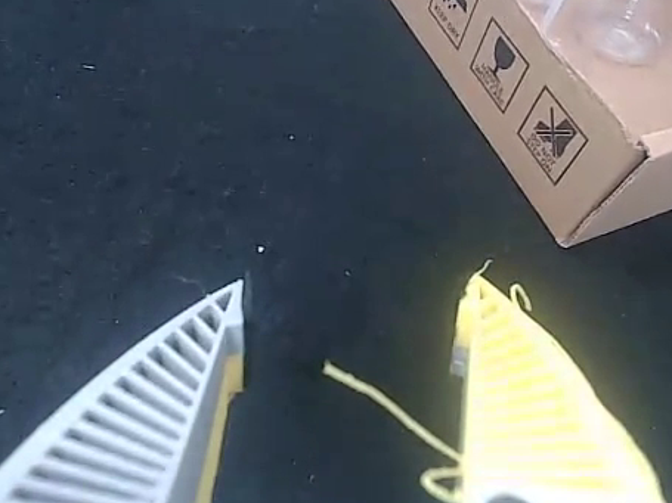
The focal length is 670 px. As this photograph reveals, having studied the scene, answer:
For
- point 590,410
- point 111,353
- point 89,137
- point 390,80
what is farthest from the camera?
point 390,80

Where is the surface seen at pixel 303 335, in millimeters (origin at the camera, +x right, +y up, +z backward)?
(-9, -24, -195)

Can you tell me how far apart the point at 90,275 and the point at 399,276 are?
92 millimetres

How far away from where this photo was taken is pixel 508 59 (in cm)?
21.0

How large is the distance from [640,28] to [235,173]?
185 mm

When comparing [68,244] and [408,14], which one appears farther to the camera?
[408,14]

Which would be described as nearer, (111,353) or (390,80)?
(111,353)

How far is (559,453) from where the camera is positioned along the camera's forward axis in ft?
0.297

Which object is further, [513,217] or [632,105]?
[632,105]

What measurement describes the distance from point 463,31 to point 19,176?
15.4 centimetres

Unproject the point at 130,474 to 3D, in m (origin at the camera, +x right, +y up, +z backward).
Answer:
(-0.025, -0.027, -0.084)

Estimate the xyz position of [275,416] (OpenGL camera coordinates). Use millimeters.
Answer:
(-16, -44, -182)

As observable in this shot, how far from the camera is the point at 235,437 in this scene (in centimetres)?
17.7

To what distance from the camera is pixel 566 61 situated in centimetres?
18.9

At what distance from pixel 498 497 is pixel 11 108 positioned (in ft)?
0.671

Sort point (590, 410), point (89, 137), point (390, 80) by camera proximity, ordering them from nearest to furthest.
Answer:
1. point (590, 410)
2. point (89, 137)
3. point (390, 80)

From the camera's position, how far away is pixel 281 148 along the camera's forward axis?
23.0cm

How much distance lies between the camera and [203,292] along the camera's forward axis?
0.646 ft

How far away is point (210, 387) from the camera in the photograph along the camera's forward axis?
4.11 inches

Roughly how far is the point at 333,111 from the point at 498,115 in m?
0.059

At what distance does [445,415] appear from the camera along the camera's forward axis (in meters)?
0.188

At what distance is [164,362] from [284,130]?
0.140m

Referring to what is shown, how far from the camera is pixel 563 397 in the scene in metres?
0.101
